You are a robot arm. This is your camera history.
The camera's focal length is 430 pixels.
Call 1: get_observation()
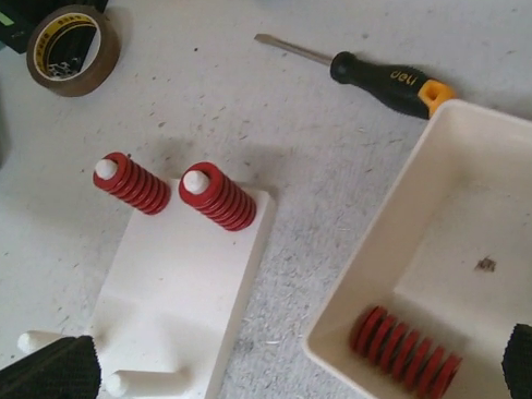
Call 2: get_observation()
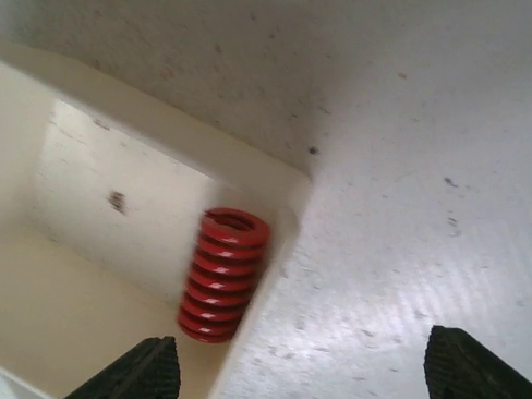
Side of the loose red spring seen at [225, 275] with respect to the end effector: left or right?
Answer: left
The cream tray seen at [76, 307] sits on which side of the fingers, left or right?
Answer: left
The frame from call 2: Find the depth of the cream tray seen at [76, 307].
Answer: 19.1 cm
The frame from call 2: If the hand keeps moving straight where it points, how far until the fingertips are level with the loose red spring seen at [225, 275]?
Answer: 7.5 cm
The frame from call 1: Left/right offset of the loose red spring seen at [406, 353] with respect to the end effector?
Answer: right 5.7 cm
